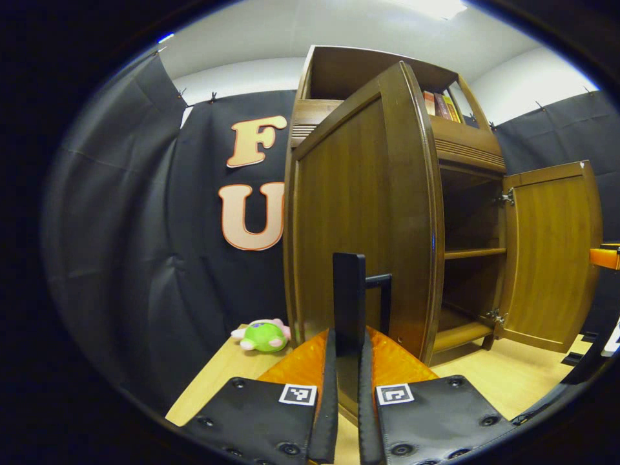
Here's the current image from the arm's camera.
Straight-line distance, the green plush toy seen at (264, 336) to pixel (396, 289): 610 mm.
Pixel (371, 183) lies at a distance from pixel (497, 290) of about 573 mm.
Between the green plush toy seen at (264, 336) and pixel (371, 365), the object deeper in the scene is the green plush toy seen at (264, 336).
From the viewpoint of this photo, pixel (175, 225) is 795 mm away.
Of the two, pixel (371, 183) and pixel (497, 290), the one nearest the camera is pixel (371, 183).
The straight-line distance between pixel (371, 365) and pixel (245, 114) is 1213 mm.
